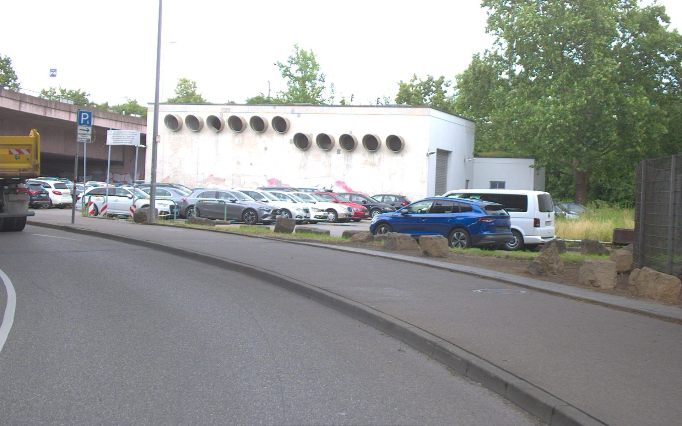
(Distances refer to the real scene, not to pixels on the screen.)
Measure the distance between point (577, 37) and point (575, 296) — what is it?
2592 inches

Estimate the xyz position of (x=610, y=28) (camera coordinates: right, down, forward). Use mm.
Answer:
(17612, -11583, 78935)

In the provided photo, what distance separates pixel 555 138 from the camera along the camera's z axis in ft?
252

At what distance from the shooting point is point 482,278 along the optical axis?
1770 centimetres

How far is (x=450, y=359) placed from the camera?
10383mm

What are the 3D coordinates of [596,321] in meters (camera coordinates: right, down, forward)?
(2.68, 1.16, 12.64)

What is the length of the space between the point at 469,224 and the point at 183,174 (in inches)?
1788

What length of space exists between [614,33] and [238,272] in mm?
62870

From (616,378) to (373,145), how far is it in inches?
2603

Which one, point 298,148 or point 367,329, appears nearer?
point 367,329

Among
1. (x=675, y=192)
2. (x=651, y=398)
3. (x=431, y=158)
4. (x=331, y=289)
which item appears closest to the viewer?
(x=651, y=398)

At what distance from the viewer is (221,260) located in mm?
22052

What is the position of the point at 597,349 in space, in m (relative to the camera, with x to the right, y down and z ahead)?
(2.22, 1.19, 10.40)

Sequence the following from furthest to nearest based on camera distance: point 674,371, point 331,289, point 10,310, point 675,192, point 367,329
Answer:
point 675,192 > point 331,289 > point 10,310 > point 367,329 > point 674,371

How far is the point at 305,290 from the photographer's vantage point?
16507 mm

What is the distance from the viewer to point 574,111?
75404mm

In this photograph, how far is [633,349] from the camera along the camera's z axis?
10.4 metres

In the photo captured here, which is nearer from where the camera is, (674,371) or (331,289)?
(674,371)

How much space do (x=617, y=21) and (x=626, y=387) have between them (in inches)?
2844

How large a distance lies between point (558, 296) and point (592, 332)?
3947 millimetres

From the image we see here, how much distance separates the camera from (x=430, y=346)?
36.4 ft

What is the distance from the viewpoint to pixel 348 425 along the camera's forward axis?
7794 mm

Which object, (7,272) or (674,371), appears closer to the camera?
(674,371)
